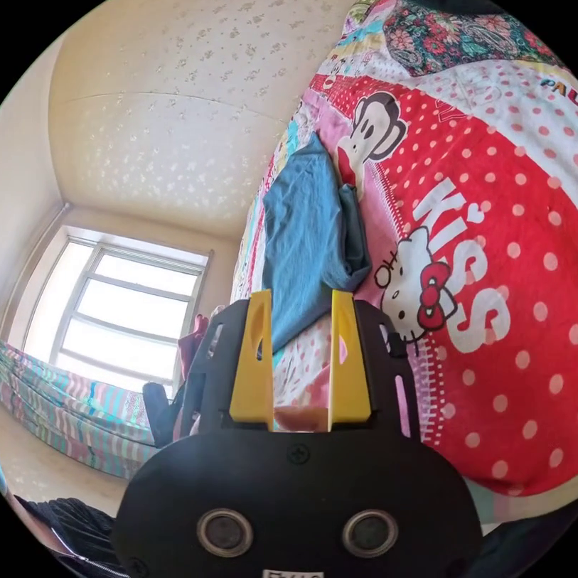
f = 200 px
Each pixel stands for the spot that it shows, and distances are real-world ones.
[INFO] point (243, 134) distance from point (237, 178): 16.1 inches
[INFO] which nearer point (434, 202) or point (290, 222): point (434, 202)
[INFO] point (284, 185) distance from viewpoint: 19.9 inches
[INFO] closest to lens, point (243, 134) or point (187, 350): point (187, 350)
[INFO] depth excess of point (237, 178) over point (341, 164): 49.9 inches
